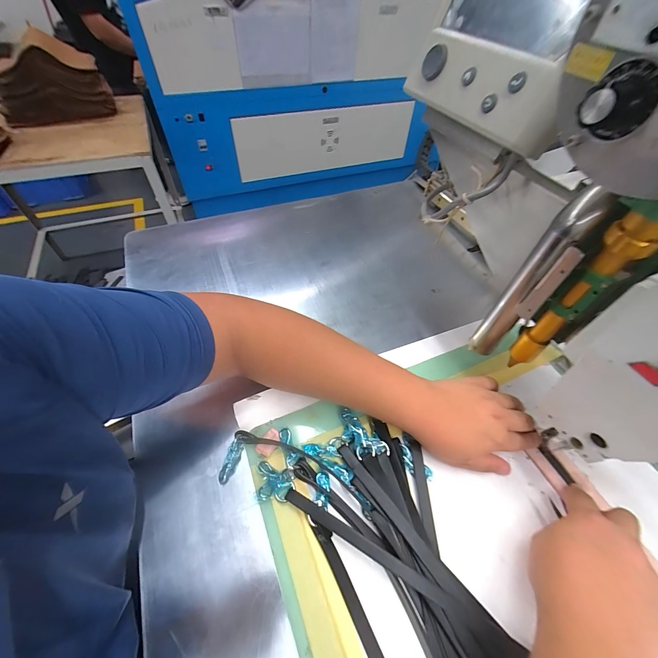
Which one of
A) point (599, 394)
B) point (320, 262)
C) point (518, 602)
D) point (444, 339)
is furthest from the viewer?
point (320, 262)

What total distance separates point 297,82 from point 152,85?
0.60 metres

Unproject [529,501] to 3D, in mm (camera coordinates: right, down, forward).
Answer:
(226, 195, 338)

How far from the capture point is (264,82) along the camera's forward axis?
129.2 cm

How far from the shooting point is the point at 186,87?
3.905 feet

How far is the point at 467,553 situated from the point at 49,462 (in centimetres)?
37.2

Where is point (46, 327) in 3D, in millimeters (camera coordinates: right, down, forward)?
(-194, -1, 206)

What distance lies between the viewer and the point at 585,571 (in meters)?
0.23

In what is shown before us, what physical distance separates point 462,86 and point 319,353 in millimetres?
311

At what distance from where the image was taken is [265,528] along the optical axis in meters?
0.31

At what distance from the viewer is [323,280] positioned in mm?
550

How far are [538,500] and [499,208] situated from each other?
13.22 inches

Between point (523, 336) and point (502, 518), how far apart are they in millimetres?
201

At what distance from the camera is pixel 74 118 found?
1216 mm

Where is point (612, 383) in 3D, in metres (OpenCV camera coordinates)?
(0.225, 0.043, 0.238)

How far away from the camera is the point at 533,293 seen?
292 millimetres

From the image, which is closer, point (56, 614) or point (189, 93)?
point (56, 614)

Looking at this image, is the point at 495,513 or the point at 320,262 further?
the point at 320,262

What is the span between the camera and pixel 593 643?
0.20 meters

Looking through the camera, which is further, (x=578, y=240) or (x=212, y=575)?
(x=212, y=575)

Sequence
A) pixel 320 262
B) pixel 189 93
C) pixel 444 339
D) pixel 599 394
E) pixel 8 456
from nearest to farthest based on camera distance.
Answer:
pixel 8 456 < pixel 599 394 < pixel 444 339 < pixel 320 262 < pixel 189 93

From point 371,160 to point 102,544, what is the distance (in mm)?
2013

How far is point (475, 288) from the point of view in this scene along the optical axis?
0.56 metres
